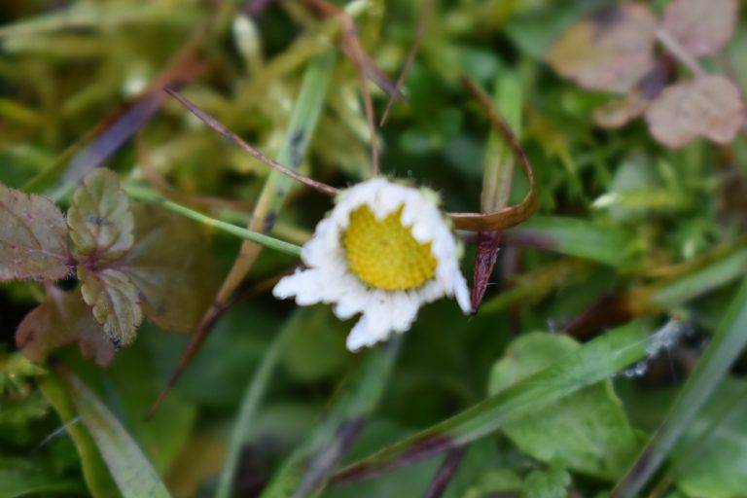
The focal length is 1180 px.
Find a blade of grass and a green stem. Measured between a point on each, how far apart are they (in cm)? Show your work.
Blade of grass: at (266, 199), depth ≈ 9.7 cm
Green stem: at (212, 222), depth ≈ 9.0 cm
Offset across the image ≈ 0.4 cm
Depth offset = 9.7 - 9.0 = 0.7 cm
Total distance = sqrt(offset across the image^2 + depth offset^2) = sqrt(0.4^2 + 0.7^2) = 0.8 cm
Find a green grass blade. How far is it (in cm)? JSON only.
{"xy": [514, 401], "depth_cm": 9.3}
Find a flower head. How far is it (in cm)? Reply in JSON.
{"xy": [378, 260], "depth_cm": 9.1}
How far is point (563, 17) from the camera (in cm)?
11.4
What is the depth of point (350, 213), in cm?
9.0
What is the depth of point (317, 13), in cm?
11.0
